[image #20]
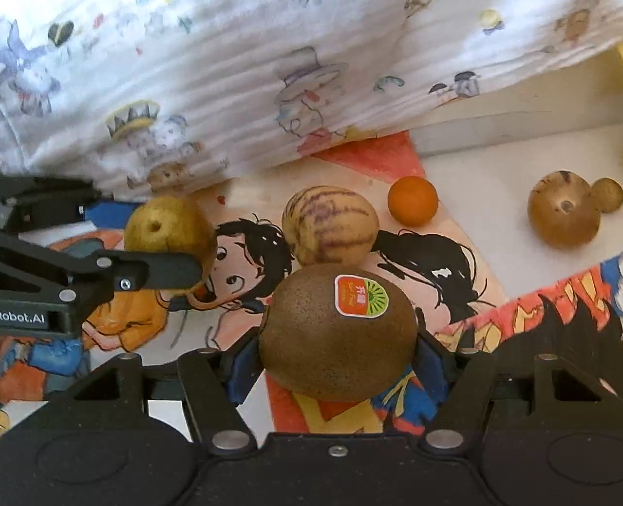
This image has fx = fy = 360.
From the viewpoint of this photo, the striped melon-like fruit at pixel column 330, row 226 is 189 millimeters away.
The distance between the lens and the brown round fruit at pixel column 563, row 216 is 178 millimeters.
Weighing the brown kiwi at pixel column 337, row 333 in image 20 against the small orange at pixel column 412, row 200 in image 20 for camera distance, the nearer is the brown kiwi.
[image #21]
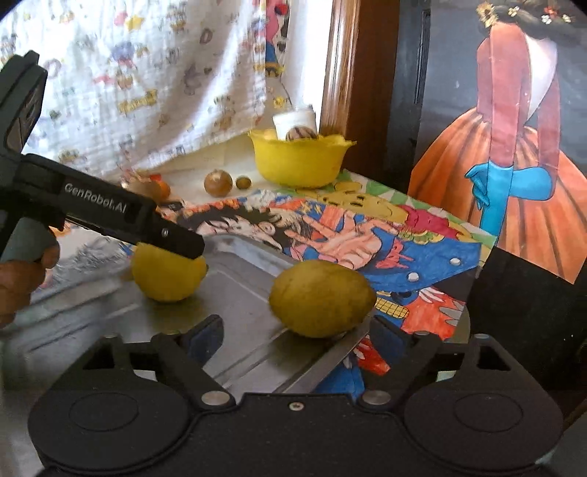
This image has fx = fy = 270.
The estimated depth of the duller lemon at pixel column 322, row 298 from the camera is 172 millimeters.
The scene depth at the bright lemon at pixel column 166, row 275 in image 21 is 185 millimeters.
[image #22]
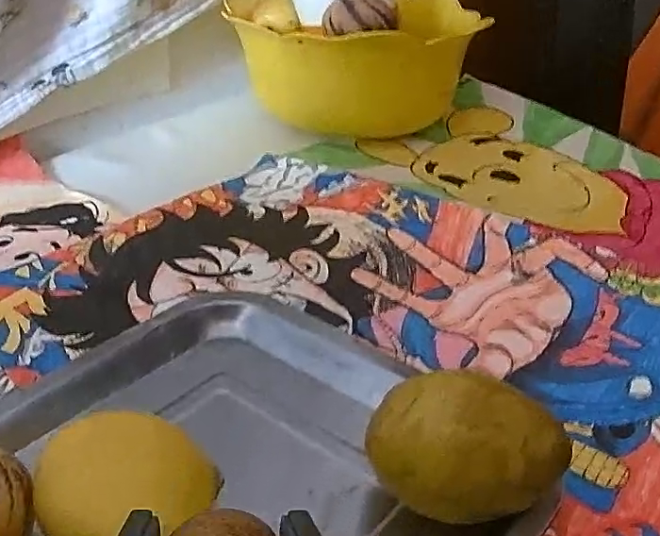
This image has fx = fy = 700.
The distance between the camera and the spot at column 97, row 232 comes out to 436 millimeters.
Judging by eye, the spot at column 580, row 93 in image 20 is 243 millimeters from the camera.
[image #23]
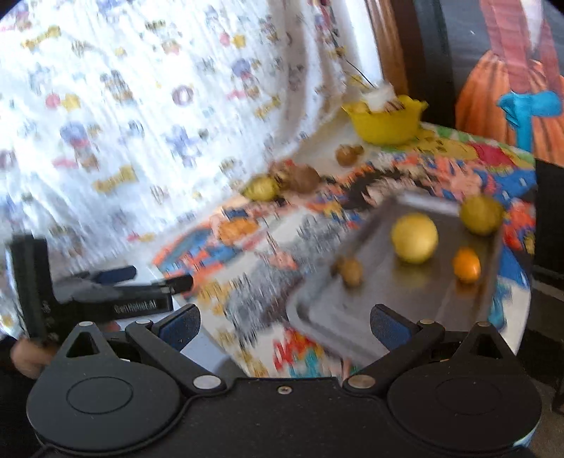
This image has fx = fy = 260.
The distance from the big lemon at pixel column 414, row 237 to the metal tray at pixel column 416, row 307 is 83 millimeters.
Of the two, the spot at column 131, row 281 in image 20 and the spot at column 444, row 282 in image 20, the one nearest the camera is the spot at column 131, row 281 in image 20.
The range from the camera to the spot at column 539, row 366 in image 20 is 75 millimeters.
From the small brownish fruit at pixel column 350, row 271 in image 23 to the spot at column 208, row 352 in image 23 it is 190 millimeters.
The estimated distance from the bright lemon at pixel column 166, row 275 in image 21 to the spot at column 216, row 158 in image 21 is 428 millimeters.
